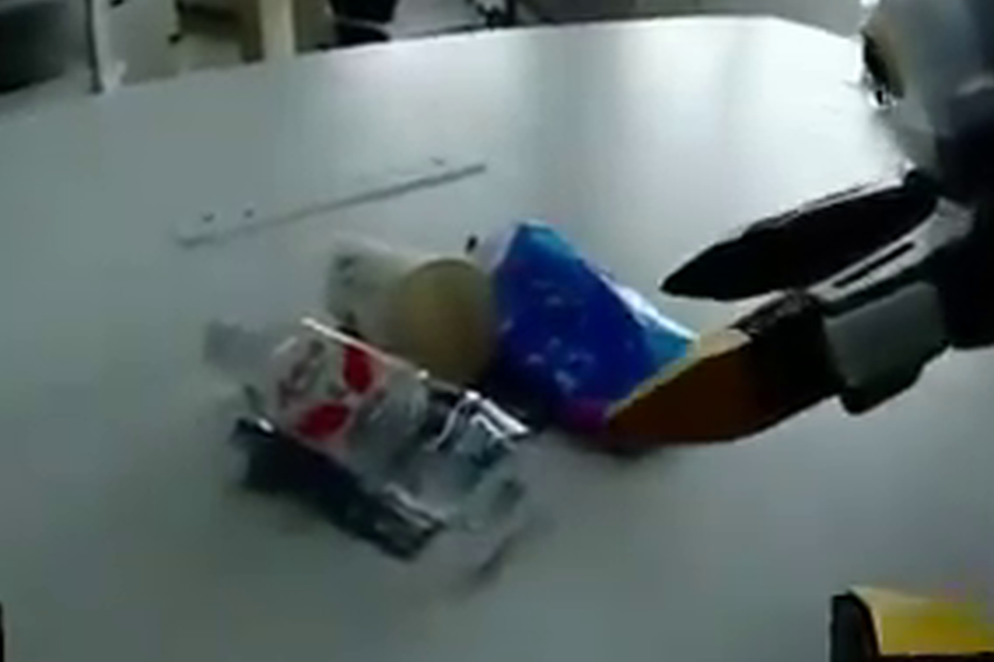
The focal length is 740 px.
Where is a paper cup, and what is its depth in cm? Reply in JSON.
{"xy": [418, 306], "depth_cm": 34.7}
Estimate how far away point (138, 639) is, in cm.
25.8
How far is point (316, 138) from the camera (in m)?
0.790
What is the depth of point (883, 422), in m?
0.354
